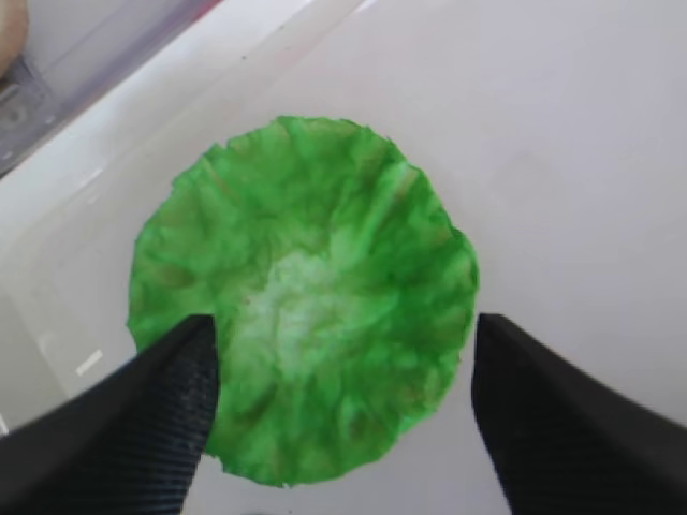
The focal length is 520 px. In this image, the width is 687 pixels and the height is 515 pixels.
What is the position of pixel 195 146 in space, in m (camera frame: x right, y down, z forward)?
(-0.061, -0.038, 0.214)

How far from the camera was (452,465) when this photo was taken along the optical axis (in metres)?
0.182

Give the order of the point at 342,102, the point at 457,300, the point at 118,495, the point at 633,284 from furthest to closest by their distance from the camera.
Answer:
the point at 342,102 > the point at 633,284 > the point at 457,300 > the point at 118,495

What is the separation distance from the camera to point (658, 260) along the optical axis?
188 millimetres

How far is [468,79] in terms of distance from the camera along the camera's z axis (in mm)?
207

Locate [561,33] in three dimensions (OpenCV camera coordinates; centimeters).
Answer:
(8.3, -8.0, 20.4)

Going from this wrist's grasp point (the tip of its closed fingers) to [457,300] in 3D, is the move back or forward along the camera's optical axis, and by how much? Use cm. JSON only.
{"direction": "forward", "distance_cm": 3.0}

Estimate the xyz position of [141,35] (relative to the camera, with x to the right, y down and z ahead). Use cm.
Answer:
(-8.7, -8.7, 22.4)

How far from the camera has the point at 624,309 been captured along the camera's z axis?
187 mm

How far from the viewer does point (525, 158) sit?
0.199m

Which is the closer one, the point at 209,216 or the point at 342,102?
the point at 209,216

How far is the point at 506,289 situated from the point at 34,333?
18.5cm

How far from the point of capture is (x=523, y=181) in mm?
198

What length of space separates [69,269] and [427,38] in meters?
0.172

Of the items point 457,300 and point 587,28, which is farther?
point 587,28

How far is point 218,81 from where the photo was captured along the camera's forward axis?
8.50 inches

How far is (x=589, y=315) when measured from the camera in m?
0.188

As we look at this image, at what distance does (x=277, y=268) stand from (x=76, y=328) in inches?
4.05

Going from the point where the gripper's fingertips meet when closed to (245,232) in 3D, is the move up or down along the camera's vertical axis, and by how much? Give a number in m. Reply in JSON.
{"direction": "up", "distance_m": 0.028}

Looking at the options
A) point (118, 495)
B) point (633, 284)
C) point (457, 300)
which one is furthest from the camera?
point (633, 284)

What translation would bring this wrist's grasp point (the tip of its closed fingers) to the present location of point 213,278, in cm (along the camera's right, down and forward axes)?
(-3.9, -1.4, 3.1)

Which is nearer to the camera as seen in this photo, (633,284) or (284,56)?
(633,284)

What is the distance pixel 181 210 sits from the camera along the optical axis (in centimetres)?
15.2

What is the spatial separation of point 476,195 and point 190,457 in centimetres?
13.8

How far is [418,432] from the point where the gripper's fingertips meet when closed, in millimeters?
80

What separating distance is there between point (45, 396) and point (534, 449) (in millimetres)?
185

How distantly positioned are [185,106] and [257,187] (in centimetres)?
8.0
